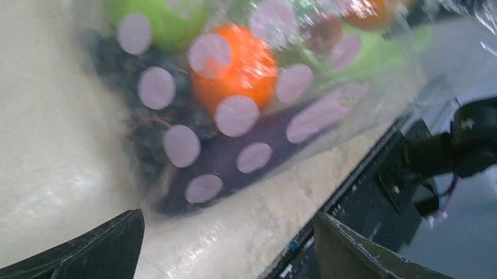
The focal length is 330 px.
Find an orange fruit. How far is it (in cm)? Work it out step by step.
Position in the image: (243, 76)
Edges: (190, 72), (276, 64)
Span in the image = √((276 - 190)² + (72 - 64)²) = 86 px
Actual span ≈ 5.4 cm
Depth = focal length · actual span / span in the image = 330 · 5.4 / 86 = 20.7 cm
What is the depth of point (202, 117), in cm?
20.7
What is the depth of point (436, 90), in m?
0.270
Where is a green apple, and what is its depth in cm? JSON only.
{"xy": [169, 1], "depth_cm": 20.5}
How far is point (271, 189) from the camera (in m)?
0.348
